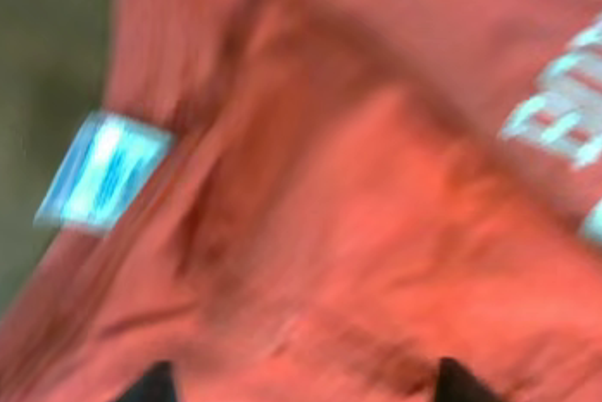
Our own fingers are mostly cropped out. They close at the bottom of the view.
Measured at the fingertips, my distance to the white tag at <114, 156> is 12 centimetres.
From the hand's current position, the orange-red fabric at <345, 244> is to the right.
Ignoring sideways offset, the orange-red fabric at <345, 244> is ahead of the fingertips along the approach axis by 11 centimetres.
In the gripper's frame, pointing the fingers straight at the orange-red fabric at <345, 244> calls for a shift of 1 centimetre to the right and 4 centimetres down.
